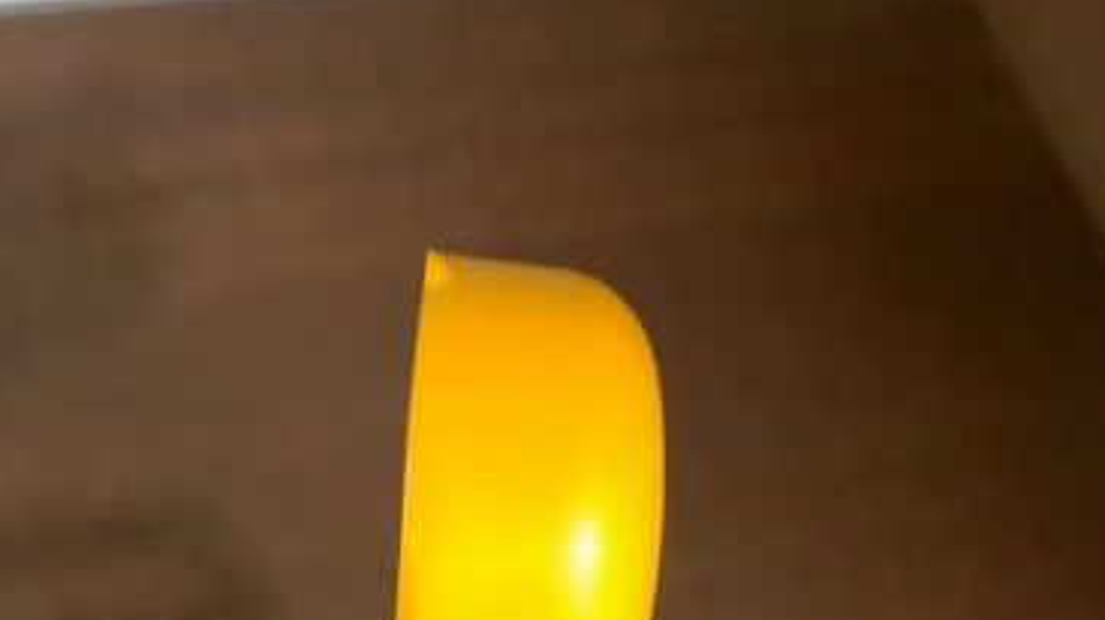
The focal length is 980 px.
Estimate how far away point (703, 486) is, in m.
0.367
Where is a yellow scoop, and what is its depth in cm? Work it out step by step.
Location: (534, 458)
Opposite edges: (405, 491), (660, 508)
Apparent size = √((660 - 405)² + (508 - 491)²) = 256 px
Physical size ≈ 3.0 cm
Depth = focal length · physical size / apparent size = 980 · 3.0 / 256 = 11.5 cm
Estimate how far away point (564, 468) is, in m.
0.109
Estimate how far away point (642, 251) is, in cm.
40.7
